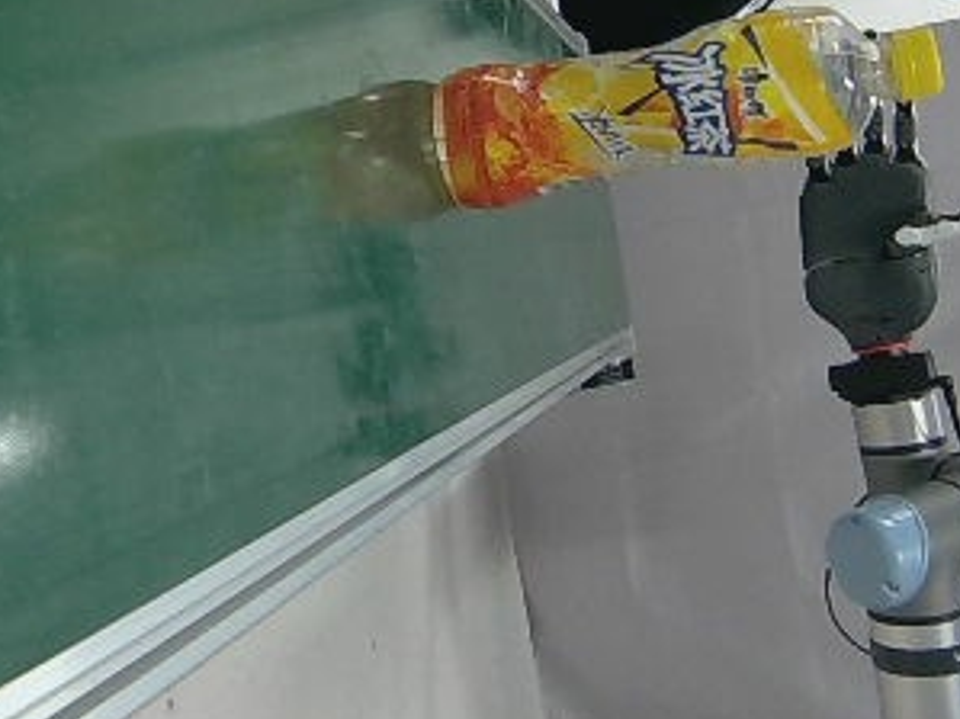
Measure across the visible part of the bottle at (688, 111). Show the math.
True span: about 5.5 cm
Edge pixels: (677, 42), (696, 159)
Span in pixels = sqrt((696 - 677)^2 + (159 - 42)^2) = 119 px
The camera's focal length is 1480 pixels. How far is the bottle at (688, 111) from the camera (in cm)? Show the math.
Depth = focal length * true span / span in pixels = 1480 * 5.5 / 119 = 68.4 cm
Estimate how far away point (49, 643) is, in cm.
26.3
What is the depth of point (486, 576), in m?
1.50
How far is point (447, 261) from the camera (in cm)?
64.4
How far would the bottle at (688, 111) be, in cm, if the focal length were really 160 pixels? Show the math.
Depth = focal length * true span / span in pixels = 160 * 5.5 / 119 = 7.4 cm
